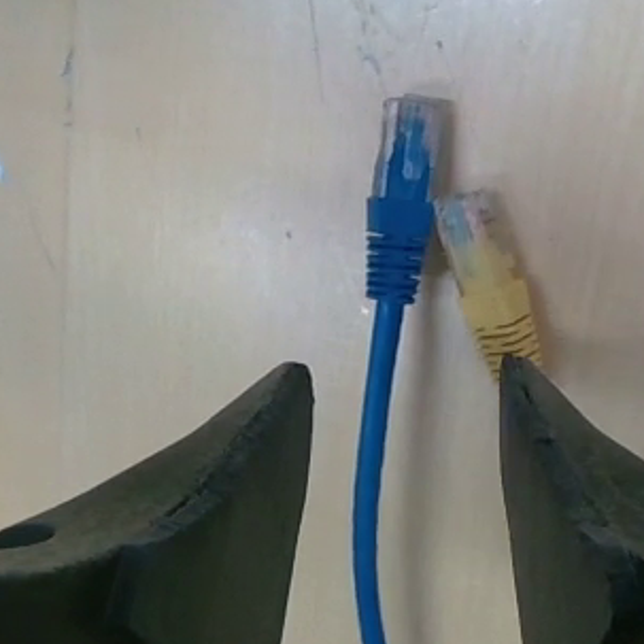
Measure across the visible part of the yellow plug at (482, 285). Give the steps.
Actual span ≈ 1.5 cm
Opposite edges: (458, 293), (523, 272)
Span in the image = √((523 − 458)² + (293 − 272)²) = 68 px
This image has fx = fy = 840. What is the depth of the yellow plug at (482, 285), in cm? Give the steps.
Depth = focal length × actual span / span in the image = 840 × 1.5 / 68 = 18.5 cm
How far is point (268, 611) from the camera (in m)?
0.109
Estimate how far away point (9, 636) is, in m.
0.049
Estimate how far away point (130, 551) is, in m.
0.067
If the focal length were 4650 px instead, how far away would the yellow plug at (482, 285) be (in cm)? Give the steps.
Depth = focal length × actual span / span in the image = 4650 × 1.5 / 68 = 102.6 cm
